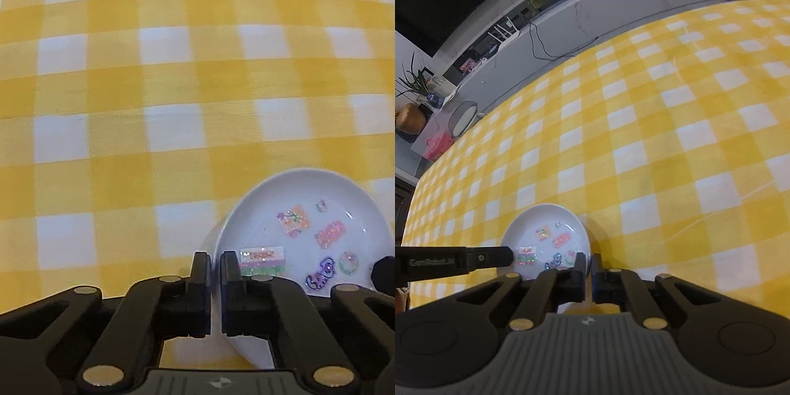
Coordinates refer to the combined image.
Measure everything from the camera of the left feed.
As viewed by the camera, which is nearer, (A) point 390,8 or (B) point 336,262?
(B) point 336,262

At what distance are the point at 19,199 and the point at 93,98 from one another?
67 millimetres

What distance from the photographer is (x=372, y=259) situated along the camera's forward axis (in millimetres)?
181

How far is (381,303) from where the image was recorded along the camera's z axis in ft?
0.286

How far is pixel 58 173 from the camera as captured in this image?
0.627 ft

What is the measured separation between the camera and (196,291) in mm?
110

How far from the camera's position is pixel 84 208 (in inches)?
7.43

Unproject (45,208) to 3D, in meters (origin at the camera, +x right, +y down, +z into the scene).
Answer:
(-0.076, 0.006, 0.186)

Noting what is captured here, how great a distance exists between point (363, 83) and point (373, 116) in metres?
0.024

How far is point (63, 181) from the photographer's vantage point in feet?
0.625

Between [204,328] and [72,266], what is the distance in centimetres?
9.9

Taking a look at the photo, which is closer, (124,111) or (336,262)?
(336,262)

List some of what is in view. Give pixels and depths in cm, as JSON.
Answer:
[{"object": "small white plate", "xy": [310, 206], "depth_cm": 18.2}, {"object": "yellow-and-white checked tablecloth", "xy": [165, 54], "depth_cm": 21.4}]

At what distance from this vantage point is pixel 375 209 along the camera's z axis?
0.593ft

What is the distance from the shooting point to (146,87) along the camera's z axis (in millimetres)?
208

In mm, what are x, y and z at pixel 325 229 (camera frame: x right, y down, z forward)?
(61, 16, 182)

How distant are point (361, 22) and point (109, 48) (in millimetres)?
173
